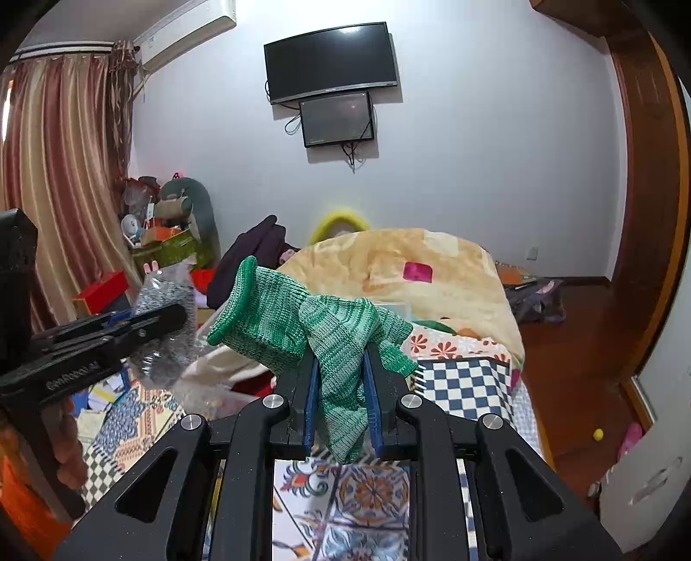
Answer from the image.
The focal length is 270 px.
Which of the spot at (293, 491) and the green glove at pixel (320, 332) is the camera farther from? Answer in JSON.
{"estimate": "spot at (293, 491)"}
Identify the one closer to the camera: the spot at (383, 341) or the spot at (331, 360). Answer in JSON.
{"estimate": "spot at (331, 360)"}
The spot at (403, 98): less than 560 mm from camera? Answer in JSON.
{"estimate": false}
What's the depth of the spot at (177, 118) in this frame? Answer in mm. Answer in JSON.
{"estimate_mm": 1414}
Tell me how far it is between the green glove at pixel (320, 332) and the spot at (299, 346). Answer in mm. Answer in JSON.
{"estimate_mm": 17}
